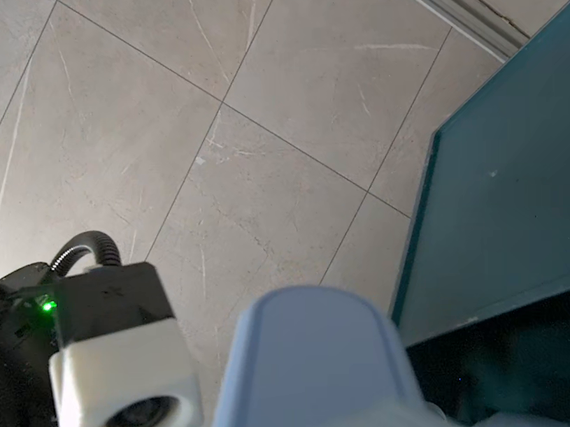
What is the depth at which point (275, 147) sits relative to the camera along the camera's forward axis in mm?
714

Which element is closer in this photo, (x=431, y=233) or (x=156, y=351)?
(x=156, y=351)

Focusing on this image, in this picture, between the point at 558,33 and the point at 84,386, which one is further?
the point at 558,33

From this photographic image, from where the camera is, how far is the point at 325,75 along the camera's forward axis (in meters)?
0.71

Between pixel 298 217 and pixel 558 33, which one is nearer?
pixel 558 33

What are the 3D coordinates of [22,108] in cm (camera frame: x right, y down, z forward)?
(-35.9, -13.1, 67.3)

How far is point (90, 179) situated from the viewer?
2.261 ft

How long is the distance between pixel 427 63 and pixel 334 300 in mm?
709

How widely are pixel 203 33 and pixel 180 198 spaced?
22.2cm

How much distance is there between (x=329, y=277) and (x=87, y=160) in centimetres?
39.0

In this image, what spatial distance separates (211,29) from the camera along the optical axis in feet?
2.28

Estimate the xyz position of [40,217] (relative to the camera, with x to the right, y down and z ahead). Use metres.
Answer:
(-0.346, 0.008, 0.684)

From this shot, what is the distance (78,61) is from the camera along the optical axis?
678 millimetres

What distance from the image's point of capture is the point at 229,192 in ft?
2.33

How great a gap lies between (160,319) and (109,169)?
0.60 m

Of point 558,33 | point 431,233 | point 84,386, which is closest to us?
point 84,386

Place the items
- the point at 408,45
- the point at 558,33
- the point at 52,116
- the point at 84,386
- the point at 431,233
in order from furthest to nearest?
the point at 408,45, the point at 52,116, the point at 431,233, the point at 558,33, the point at 84,386

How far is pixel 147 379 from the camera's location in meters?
0.12

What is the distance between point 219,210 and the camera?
0.71 metres

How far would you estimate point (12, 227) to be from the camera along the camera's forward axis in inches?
26.81

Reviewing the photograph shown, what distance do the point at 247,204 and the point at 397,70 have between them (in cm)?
29.7

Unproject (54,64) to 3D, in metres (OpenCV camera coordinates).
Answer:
(-0.316, -0.188, 0.675)

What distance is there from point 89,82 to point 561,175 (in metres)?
0.63
